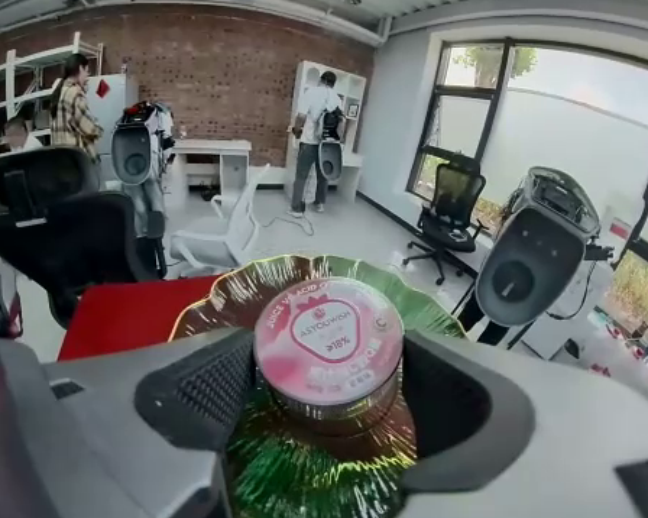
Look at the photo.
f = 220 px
Which is at less depth: the point at column 261, row 152 or the point at column 191, row 235?
the point at column 191, row 235

What's the z-distance of the point at column 444, row 112 from the camera in meters?
2.28 metres

Which would the camera see as farther away: the point at column 425, row 70 or the point at column 518, row 180?
the point at column 425, row 70

Give me the range from the camera to the point at column 436, row 151. Use meters.
2.55 metres

Please tell me the depth of the point at column 237, row 222 as seen from the camera. Use meters.
1.20 metres

